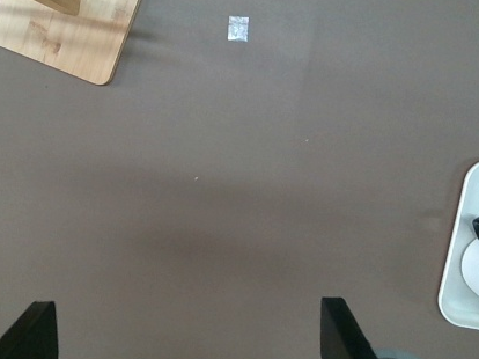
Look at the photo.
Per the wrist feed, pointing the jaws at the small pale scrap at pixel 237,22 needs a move up.
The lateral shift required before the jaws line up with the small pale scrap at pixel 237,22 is 3.1 cm to the right.
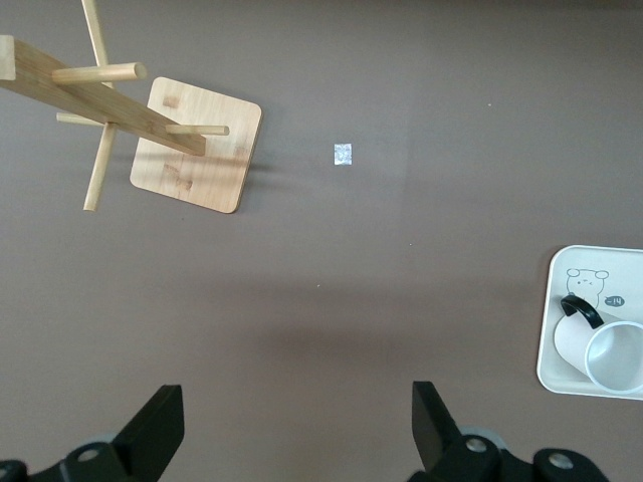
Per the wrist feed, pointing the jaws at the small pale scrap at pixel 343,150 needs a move up.
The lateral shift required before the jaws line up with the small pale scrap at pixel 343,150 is 3.6 cm to the right.
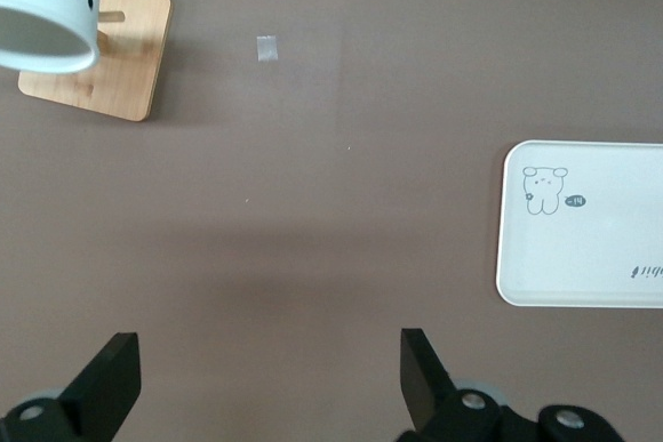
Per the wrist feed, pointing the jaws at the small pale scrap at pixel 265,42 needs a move up.
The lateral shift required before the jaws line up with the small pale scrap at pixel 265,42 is 3.4 cm to the left.
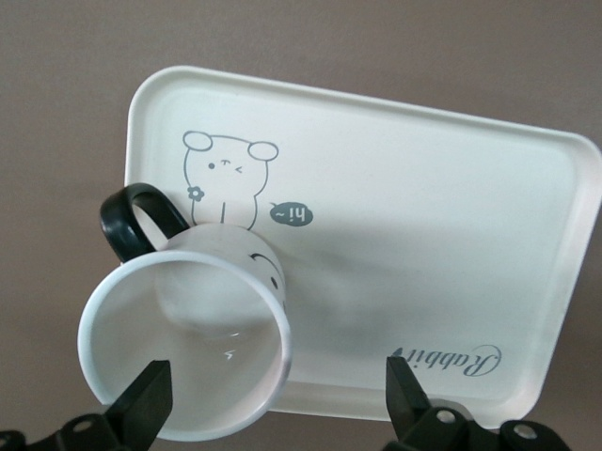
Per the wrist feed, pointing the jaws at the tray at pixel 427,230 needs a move up.
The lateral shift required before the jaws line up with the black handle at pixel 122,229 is 7.1 cm to the left.
